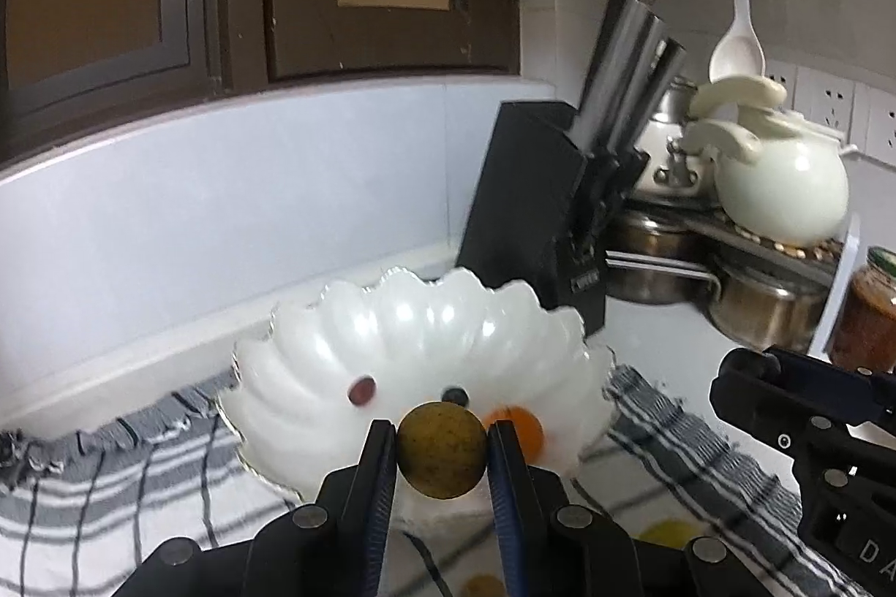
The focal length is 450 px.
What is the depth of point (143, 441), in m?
0.322
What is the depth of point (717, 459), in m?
0.298
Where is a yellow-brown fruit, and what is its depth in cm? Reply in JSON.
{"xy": [443, 459], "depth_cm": 11.1}
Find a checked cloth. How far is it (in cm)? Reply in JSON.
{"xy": [81, 524], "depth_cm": 24.0}
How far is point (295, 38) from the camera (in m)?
0.384
